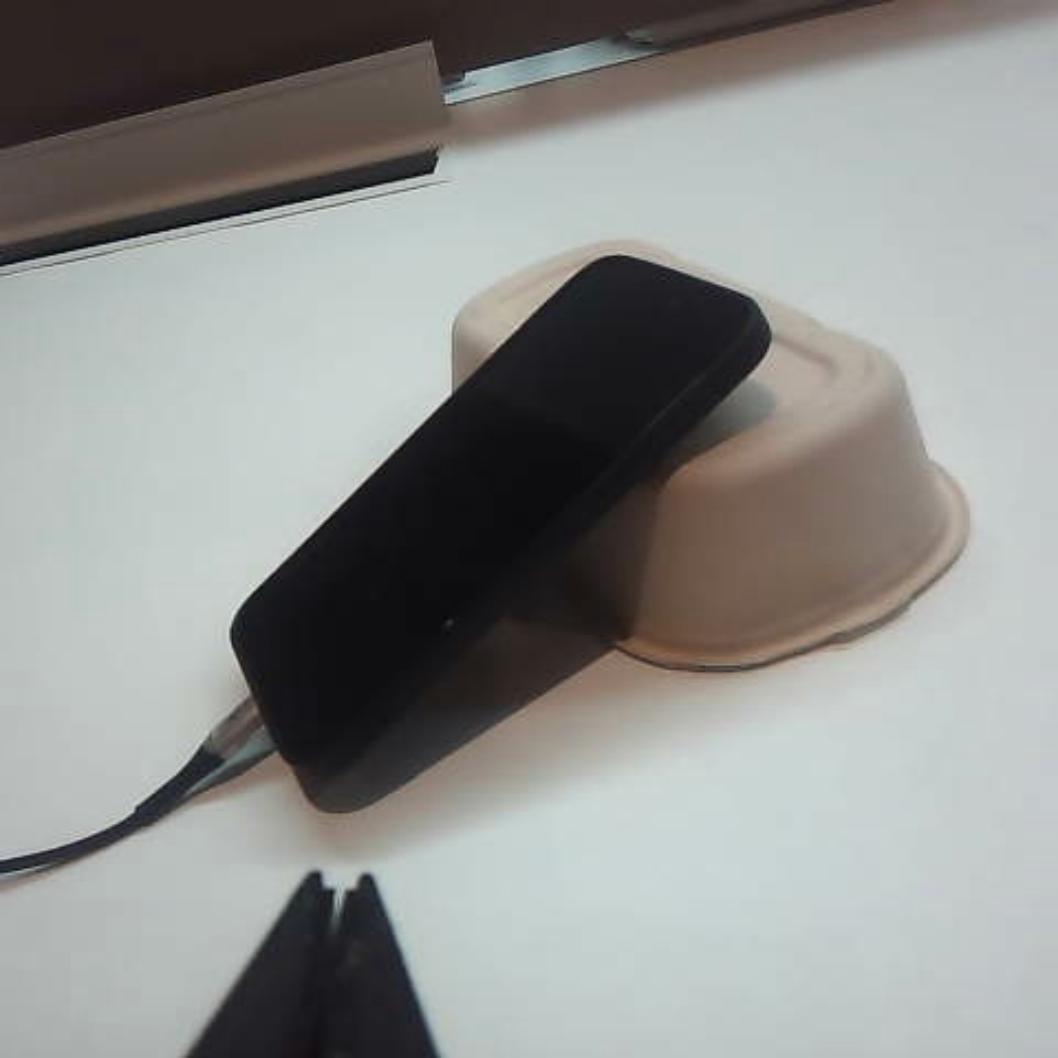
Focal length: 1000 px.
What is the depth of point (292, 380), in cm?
45.9
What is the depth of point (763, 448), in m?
0.25
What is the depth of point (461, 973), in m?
0.22
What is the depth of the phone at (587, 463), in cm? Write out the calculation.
True span: about 16.4 cm
Opposite edges: (288, 762), (750, 301)
Span in pixels = sqrt((750 - 288)^2 + (762 - 301)^2) = 653 px
Distance = focal length * true span / span in pixels = 1000 * 16.4 / 653 = 25.1 cm
